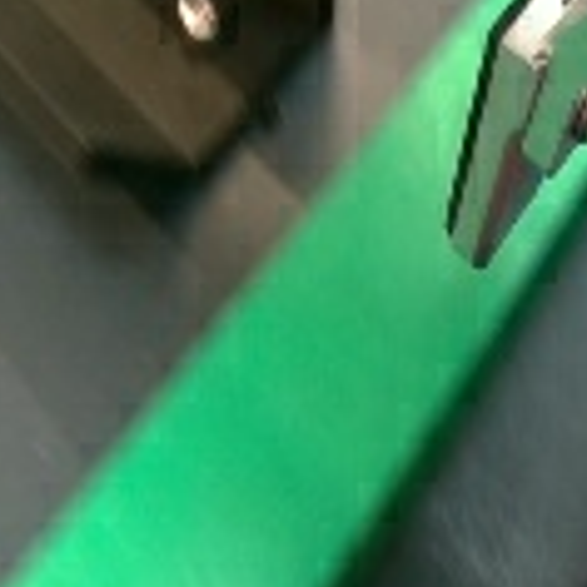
### What's the distance from my viewpoint to the surface at (241, 161)? Reply in plain English.
From the viewpoint of this photo, the surface at (241, 161) is 20.4 cm away.

### What's the depth to the surface at (131, 2)? Reply in plain English.
The surface at (131, 2) lies at roughly 21.7 cm from the camera.

### Estimate, in the real 3D scene, the distance from the surface at (236, 121) to the surface at (544, 261). Reply in plain English.
Measured in 3D, the distance from the surface at (236, 121) to the surface at (544, 261) is 8.3 cm.

